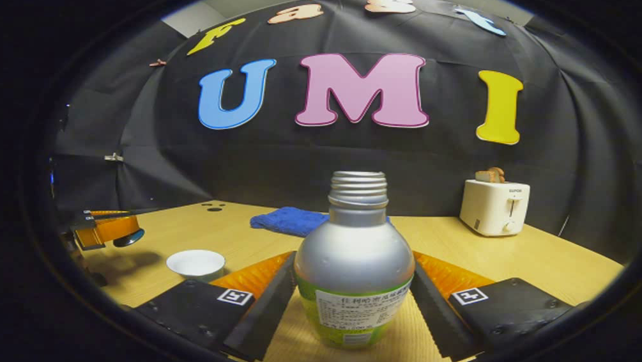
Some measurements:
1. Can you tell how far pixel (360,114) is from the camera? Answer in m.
0.483
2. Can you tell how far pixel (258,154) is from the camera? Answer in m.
0.571
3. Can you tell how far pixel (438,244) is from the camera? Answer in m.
0.335
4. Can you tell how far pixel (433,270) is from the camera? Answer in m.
0.095
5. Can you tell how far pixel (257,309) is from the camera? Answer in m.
0.063
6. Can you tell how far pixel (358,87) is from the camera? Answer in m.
0.459
